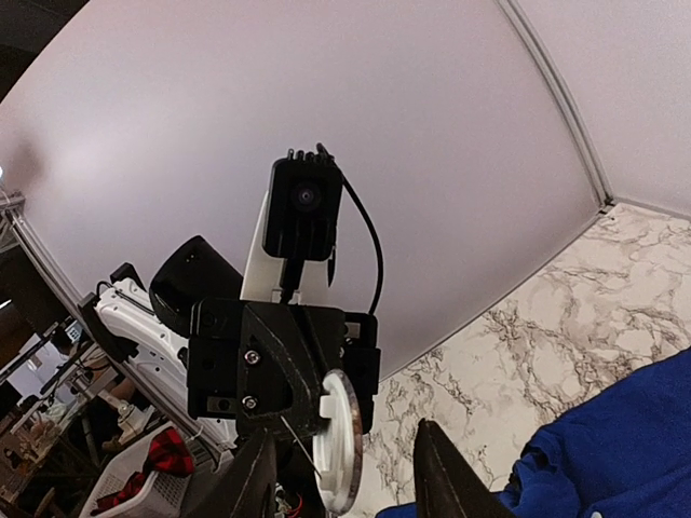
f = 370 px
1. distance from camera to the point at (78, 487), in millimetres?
2284
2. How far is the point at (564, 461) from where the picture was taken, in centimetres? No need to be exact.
30
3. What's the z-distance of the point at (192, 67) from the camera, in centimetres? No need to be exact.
55
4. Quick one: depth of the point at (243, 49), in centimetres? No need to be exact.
55
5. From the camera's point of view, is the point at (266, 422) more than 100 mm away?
Yes
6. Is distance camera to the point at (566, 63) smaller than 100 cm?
Yes
